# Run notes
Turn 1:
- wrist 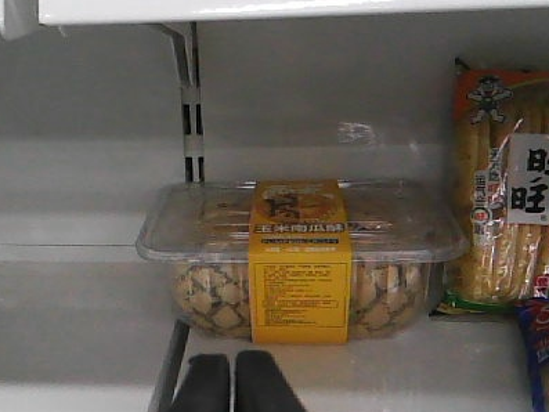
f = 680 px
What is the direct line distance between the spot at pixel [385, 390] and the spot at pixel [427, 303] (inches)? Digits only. 4.5
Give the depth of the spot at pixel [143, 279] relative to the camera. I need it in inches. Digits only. 25.2
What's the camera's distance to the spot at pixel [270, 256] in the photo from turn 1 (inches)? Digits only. 18.8
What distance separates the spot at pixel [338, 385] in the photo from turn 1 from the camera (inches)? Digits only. 18.9
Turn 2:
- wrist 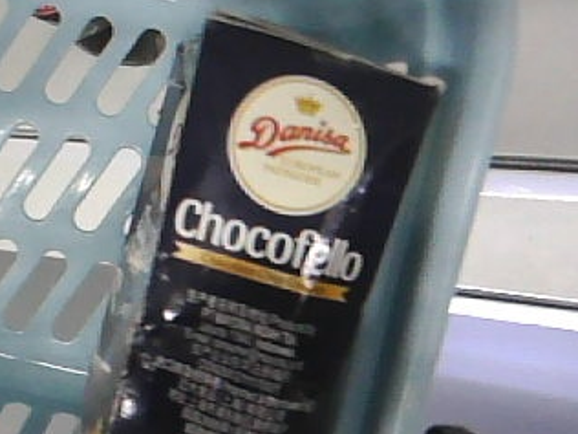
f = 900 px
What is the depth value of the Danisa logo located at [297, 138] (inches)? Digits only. 5.5
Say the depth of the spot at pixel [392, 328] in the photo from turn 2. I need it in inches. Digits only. 5.9
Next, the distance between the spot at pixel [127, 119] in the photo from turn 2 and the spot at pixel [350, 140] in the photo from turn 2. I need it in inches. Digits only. 7.0
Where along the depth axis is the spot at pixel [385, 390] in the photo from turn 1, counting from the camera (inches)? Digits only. 18.7
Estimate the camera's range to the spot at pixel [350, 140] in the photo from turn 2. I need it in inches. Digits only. 5.5
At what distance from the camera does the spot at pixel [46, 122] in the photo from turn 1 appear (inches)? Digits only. 24.9
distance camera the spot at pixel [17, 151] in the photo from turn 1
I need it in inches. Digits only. 25.4
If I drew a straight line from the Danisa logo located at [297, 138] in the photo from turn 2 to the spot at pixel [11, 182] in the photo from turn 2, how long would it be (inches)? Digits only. 7.8
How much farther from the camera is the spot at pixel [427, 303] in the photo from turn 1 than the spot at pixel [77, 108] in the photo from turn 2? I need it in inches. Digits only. 10.2
